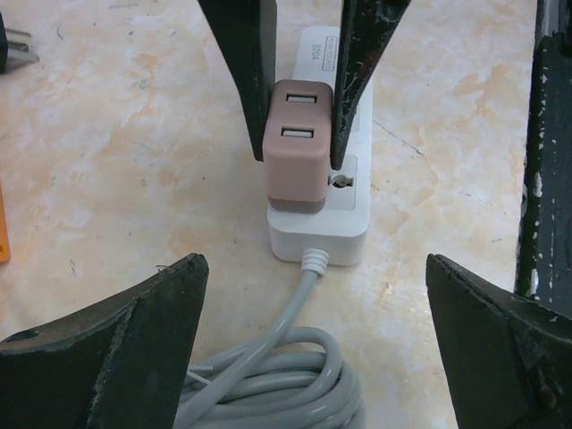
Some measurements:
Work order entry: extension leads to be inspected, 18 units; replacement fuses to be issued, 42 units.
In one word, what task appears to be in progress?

Plugging

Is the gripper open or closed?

The gripper is closed around a pink object.

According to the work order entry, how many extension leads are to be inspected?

The work order states that 18 units are to be inspected.

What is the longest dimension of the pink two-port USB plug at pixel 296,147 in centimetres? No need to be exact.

The longest side of the pink two-port USB plug at pixel 296,147 is approximately 6 cm.

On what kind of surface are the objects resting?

A beige, marble-patterned surface

